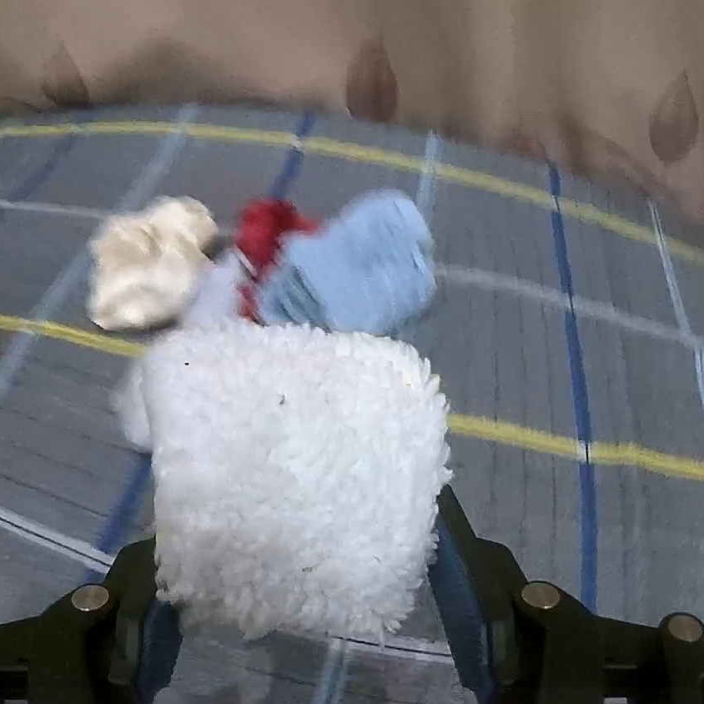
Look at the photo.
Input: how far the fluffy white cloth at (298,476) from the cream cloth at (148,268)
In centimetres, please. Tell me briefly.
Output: Just about 21 centimeters.
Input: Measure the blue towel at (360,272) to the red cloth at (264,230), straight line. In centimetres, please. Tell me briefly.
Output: Somewhere around 6 centimeters.
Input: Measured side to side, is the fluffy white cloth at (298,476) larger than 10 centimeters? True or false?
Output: False.
